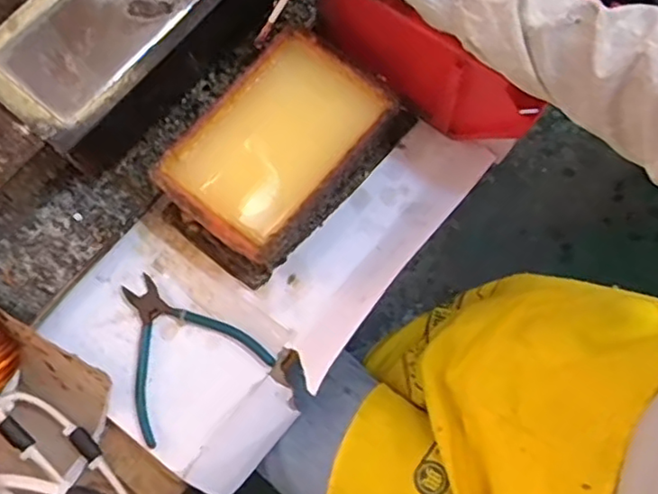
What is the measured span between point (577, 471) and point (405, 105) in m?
0.36

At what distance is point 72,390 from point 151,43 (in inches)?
12.41

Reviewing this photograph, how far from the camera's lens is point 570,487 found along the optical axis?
447 mm

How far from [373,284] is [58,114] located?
31.3 cm

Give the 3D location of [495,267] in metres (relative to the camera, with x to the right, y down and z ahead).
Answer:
(0.361, 0.044, 1.351)

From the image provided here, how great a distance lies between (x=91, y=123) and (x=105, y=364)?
0.21 m

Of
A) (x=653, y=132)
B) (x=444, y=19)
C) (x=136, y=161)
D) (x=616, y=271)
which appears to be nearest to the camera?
(x=653, y=132)

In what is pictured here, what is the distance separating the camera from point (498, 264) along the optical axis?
4.435ft

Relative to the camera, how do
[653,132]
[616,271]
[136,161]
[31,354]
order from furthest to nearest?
[616,271], [136,161], [31,354], [653,132]

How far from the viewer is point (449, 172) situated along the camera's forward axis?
1.953ft

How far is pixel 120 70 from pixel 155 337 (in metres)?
0.24

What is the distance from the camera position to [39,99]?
544 mm

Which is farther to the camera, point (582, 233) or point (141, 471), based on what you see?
point (582, 233)

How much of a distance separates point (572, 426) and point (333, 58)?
37.1 cm

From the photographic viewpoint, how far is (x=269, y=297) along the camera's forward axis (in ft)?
1.87

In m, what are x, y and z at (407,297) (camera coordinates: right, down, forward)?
(0.169, 0.107, 1.330)

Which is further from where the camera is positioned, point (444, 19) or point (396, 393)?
point (396, 393)

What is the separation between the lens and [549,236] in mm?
1349

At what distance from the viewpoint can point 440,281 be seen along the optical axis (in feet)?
4.39

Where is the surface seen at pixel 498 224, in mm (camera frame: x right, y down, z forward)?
(371, -50, 1365)

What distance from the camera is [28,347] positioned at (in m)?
0.54

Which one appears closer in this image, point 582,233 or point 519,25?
point 519,25

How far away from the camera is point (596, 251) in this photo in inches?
52.53
